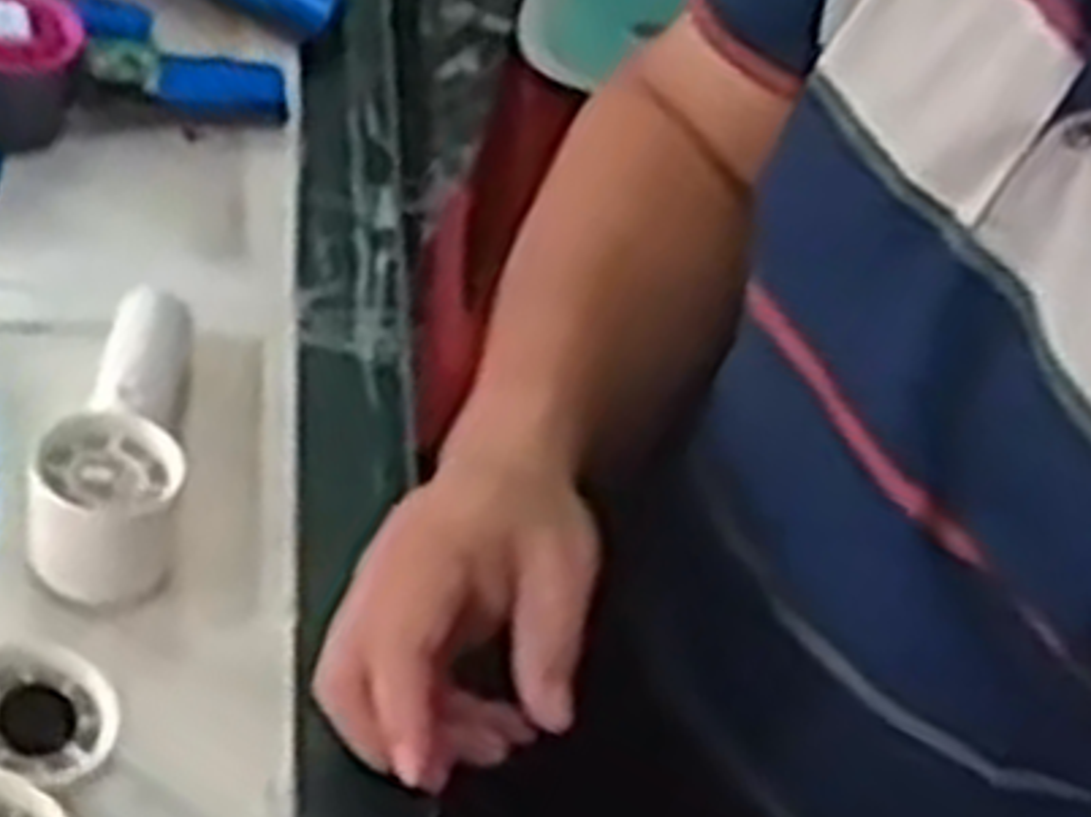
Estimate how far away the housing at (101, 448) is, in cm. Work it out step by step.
Edge pixels: (135, 286), (86, 608)
Actual span ≈ 12.8 cm
Span in pixels = √((135 − 86)² + (608 − 286)²) = 326 px
Focal length ≈ 2150 px
Distance from the camera = focal length × actual span ÷ span in pixels = 2150 × 12.8 ÷ 326 = 84.4 cm
